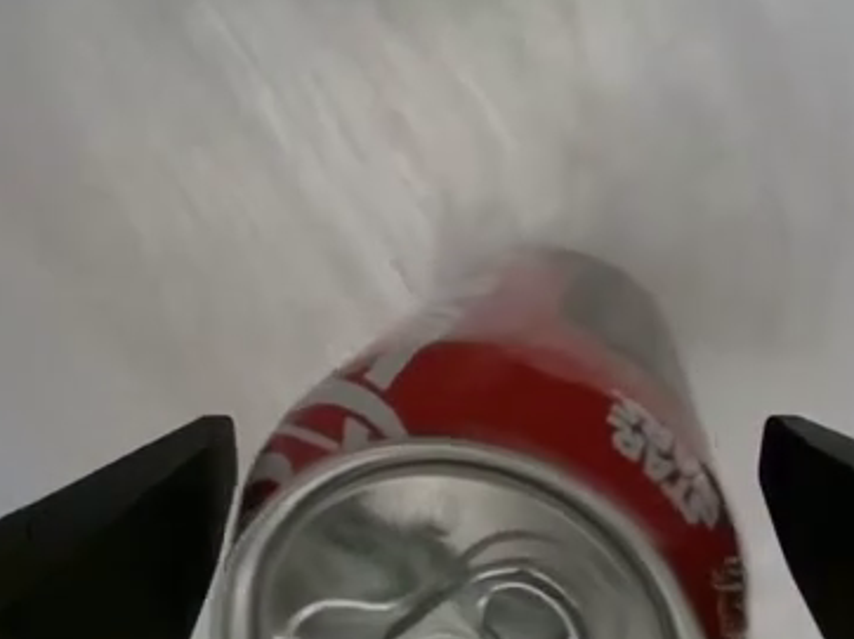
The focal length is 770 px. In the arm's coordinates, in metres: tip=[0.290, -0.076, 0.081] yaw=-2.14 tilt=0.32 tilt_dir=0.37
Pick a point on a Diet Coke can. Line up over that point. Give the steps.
Diet Coke can: pixel (484, 574)
Going straight down, the gripper lands at: (490, 447)
Gap right in the image ≈ 0.004 m
Gap up in the image ≈ -0.007 m
Image right, in the arm's axes = (cos(yaw), sin(yaw)) = (cos(-2.14), sin(-2.14)) = (-0.539, -0.842)
Image up, in the arm's axes = (-sin(yaw), cos(yaw)) = (0.842, -0.539)
Move = gap right × image right + gap up × image up = 0.004 × (-0.539, -0.842) + (-0.007) × (0.842, -0.539) = (-0.008, 0.000) m
New position = tip + move = (0.290, -0.076) + (-0.008, 0.000) = (0.282, -0.076) m
Distance to move = √((-0.008)² + 0.000²) = 0.008 m
Lined up already (within 0.02 m)? 0.008 < 0.02, so yes
